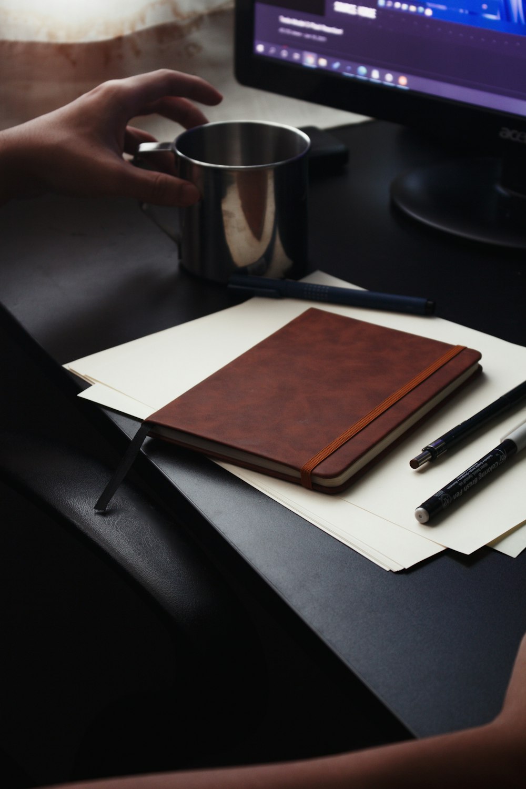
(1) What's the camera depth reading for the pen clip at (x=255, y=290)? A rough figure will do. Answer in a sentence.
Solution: Looking through the camera, the pen clip at (x=255, y=290) is about 76 cm away.
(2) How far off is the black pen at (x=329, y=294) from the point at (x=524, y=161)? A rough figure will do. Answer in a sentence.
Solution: From the point at (x=524, y=161) to the black pen at (x=329, y=294) it is 20 cm.
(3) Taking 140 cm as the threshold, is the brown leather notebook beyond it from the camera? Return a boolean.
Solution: false
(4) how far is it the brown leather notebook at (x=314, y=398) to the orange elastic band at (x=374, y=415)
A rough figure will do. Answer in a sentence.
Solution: The brown leather notebook at (x=314, y=398) and the orange elastic band at (x=374, y=415) sit about 4 cm from each other.
